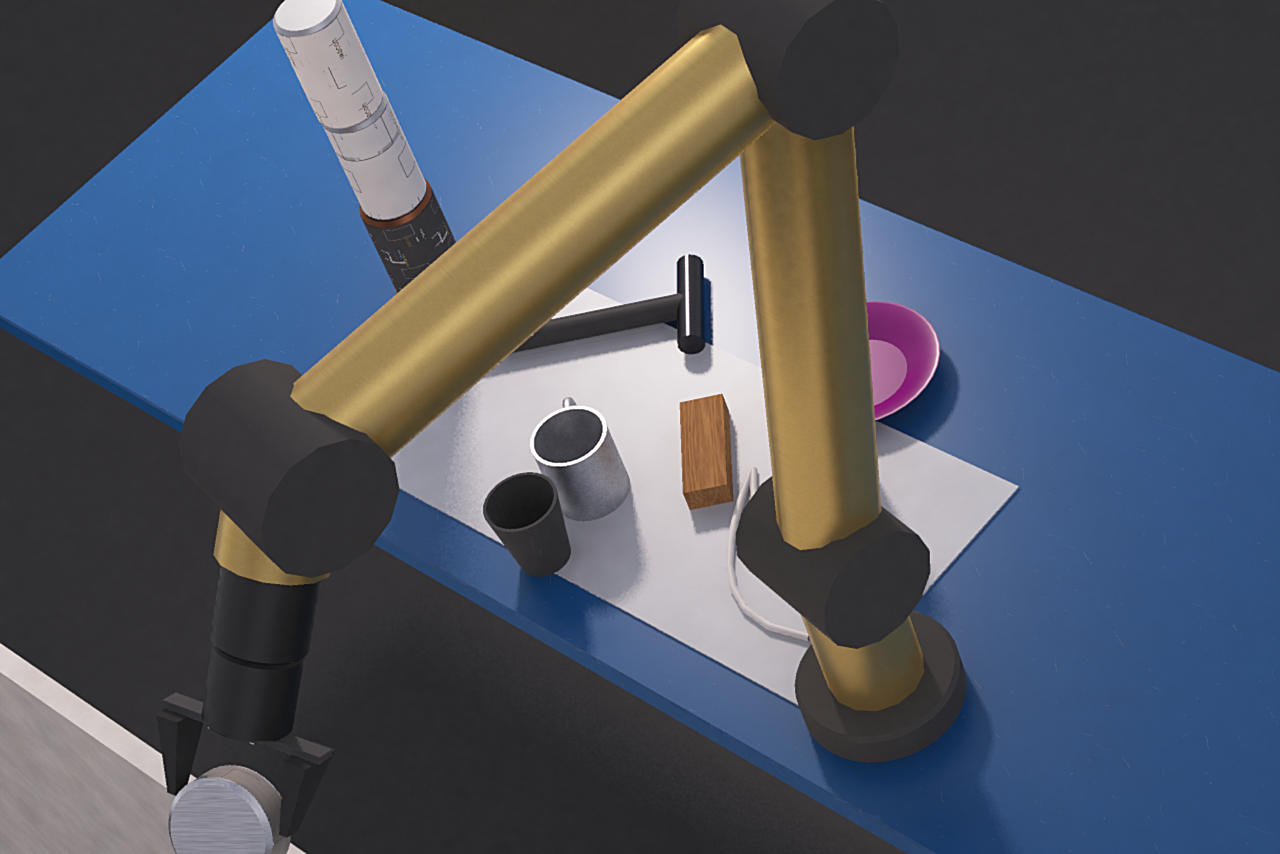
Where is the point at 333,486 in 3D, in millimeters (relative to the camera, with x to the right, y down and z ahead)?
(-206, 40, 2065)

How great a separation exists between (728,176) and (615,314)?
22.2 cm

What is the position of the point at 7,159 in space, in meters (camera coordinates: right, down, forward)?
(-1.002, -0.424, 4.878)

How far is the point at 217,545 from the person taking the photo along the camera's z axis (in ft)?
6.948

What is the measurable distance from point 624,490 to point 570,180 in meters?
0.757

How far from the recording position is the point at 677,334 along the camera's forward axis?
2918mm

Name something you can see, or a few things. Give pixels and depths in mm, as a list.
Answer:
- mug (581,461): 2760 mm
- cup (529,522): 2802 mm

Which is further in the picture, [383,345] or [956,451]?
[956,451]

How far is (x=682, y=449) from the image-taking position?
2809 millimetres

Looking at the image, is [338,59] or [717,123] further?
[338,59]

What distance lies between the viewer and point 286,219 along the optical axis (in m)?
3.232

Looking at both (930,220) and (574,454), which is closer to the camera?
(574,454)

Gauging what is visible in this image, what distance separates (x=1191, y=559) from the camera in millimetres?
2594

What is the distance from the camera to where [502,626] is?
391.6cm

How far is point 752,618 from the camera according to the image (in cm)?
267.8

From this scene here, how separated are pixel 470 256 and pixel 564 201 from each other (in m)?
0.074

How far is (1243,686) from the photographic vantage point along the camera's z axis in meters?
2.492

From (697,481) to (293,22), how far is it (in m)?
0.554
